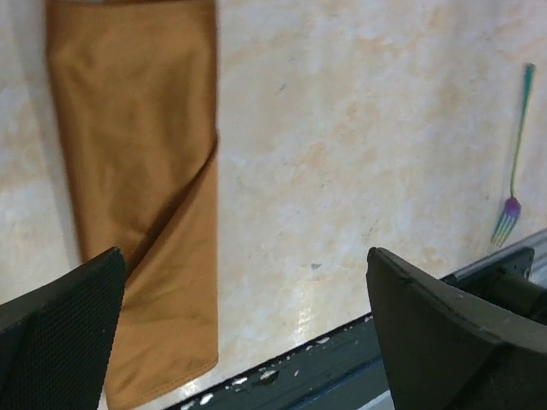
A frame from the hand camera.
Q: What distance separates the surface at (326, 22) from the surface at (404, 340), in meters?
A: 0.247 meters.
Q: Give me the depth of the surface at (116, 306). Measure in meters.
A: 0.135 meters.
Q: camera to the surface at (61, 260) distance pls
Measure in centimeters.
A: 24.2 centimeters.
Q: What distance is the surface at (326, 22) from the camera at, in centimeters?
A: 30.1 centimeters.
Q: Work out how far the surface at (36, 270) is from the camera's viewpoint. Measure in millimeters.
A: 235 millimeters.
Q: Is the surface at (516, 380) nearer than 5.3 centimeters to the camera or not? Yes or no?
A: No.
